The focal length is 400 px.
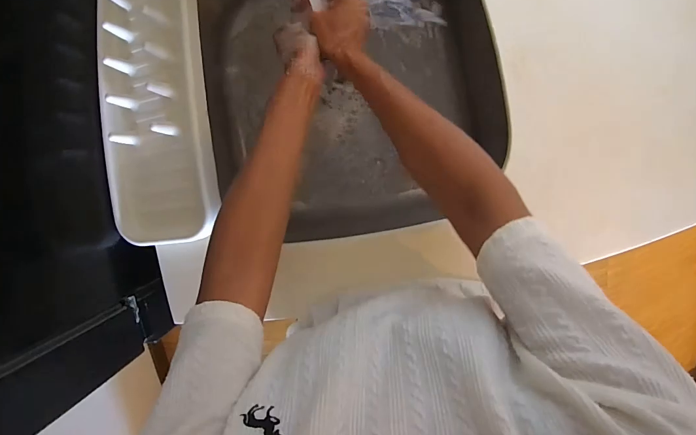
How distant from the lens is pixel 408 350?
262 mm

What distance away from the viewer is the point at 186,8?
403 mm

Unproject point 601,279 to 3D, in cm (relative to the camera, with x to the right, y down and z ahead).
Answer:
(90.7, 25.4, 122.9)

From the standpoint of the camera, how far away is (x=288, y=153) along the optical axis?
392 millimetres

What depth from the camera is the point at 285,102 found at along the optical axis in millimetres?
398

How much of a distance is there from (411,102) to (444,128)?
4.6cm

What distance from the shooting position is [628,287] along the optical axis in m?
1.22

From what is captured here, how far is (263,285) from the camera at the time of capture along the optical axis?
342 millimetres

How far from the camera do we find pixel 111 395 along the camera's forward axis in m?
0.35

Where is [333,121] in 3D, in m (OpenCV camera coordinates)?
(-0.022, -0.152, 0.629)

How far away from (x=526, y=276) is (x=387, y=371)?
0.361ft

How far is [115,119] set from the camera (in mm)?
433

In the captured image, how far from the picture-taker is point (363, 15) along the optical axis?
1.409 feet

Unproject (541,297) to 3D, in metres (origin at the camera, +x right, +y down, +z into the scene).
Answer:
(0.122, 0.054, 0.231)

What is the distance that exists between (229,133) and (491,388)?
1.737 ft

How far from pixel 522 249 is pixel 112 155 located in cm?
45.3
